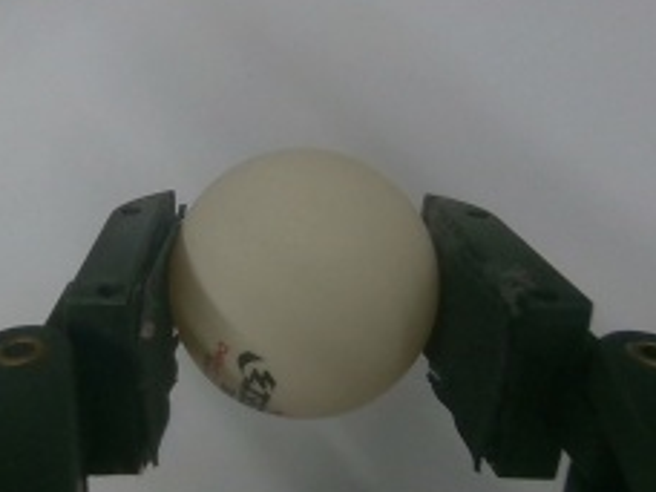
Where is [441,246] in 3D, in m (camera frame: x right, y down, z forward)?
(0.016, 0.000, 0.094)

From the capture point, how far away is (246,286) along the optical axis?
0.085 meters

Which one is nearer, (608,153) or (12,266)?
(12,266)

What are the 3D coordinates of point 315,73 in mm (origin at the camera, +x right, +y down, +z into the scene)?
(-5, -55, 197)

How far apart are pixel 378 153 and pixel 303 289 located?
112 millimetres

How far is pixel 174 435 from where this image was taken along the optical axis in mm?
157

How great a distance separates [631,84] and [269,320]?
16.8 centimetres

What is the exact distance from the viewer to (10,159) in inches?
6.99

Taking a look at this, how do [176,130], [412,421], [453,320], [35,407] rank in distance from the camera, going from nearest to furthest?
[35,407]
[453,320]
[412,421]
[176,130]

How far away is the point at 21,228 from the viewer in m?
0.171

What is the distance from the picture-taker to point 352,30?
0.204 m

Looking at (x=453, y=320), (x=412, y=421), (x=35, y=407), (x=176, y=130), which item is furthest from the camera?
(x=176, y=130)

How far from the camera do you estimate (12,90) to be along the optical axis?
0.609 feet

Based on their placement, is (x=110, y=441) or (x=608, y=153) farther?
(x=608, y=153)

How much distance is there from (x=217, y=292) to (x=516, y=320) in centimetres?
3.8

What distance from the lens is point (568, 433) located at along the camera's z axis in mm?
79

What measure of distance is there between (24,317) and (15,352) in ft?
0.355

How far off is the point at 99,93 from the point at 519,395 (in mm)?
159

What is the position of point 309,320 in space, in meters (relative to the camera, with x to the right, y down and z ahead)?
(-0.003, 0.010, 0.083)

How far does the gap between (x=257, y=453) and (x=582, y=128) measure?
13.3 centimetres

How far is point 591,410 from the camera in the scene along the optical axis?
0.244ft

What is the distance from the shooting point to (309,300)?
8.3cm

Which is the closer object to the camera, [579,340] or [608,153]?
[579,340]
